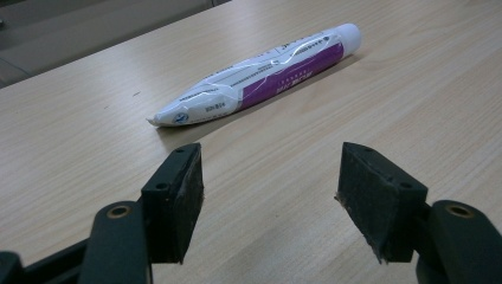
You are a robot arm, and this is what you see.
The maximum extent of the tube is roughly 7.5 inches.
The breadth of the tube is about 1.4 inches.
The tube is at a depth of 8.1 inches.
